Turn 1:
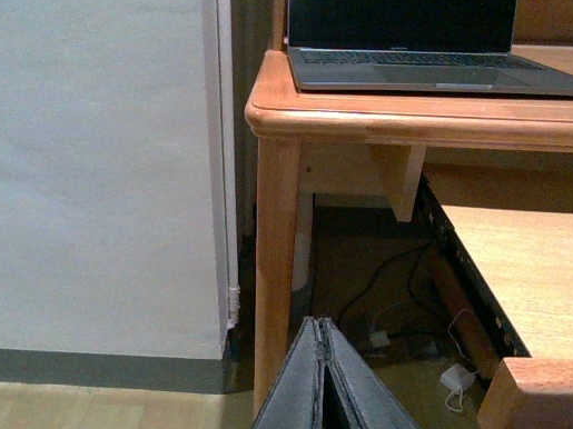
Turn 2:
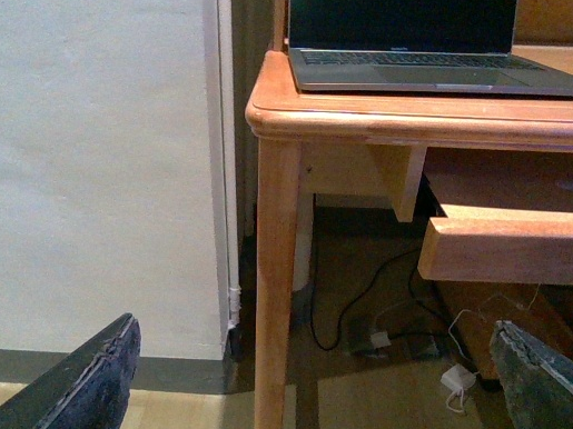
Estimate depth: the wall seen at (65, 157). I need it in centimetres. 70.3
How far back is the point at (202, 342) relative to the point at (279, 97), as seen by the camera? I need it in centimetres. 50.3
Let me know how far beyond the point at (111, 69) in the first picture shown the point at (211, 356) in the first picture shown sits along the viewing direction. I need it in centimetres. 27.7
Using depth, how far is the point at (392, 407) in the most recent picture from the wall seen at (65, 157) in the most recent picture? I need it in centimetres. 84.3
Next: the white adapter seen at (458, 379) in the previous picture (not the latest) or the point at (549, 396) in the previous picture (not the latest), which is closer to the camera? point at (549, 396) in the previous picture (not the latest)
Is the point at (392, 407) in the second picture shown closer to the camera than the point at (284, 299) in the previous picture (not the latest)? No.
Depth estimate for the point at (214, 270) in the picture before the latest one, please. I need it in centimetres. 81.3
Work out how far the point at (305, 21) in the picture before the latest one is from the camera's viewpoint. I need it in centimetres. 58.6
